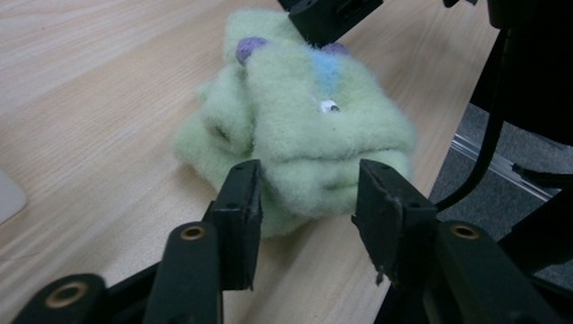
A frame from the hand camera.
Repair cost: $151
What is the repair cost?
The repair cost is $151.
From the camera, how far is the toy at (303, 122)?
~10.9cm
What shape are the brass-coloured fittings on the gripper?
Round rings
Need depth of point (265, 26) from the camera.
~14.5cm
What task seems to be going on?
Picking up a plush toy
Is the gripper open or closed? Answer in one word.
Open
